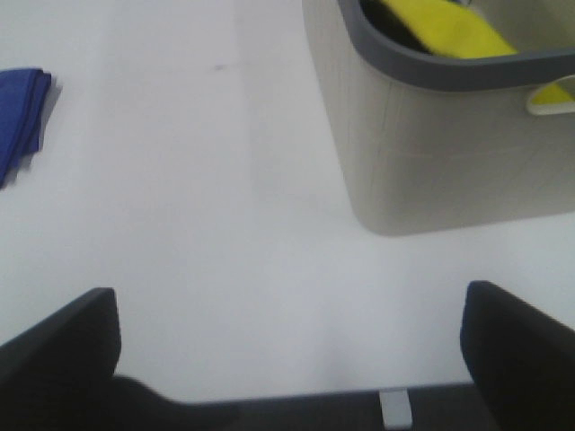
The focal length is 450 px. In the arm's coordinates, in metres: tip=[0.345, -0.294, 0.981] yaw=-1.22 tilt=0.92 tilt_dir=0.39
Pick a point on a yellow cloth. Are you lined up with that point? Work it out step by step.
Yellow cloth: pixel (439, 27)
Going straight down, the gripper lands at: (297, 419)
Gap right in the picture ~ 0.109 m
Gap up in the picture ~ 0.242 m
Picture right, in the arm's axes = (cos(yaw), sin(yaw)) = (cos(-1.22), sin(-1.22)) = (0.344, -0.939)
Picture up, in the arm's axes = (-sin(yaw), cos(yaw)) = (0.939, 0.344)
Move = gap right * picture right + gap up * picture up = 0.109 * (0.344, -0.939) + 0.242 * (0.939, 0.344) = (0.265, -0.019) m
Target = tip + move = (0.345, -0.294) + (0.265, -0.019) = (0.610, -0.313) m
Length of the move = sqrt(0.265**2 + (-0.019)**2) = 0.266 m
Lined up (within 0.02 m)? 0.266 >= 0.02, so no
